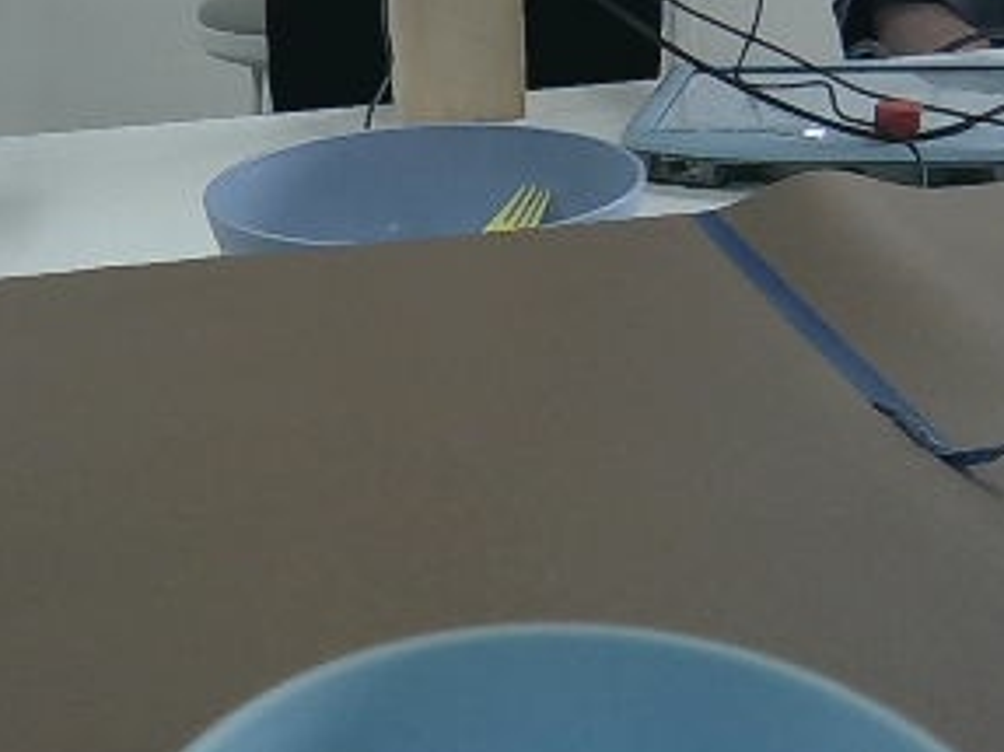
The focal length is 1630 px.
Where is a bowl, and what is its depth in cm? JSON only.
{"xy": [397, 180], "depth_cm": 80.3}
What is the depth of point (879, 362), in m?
0.495
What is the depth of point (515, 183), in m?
0.796
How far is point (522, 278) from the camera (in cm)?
58.0
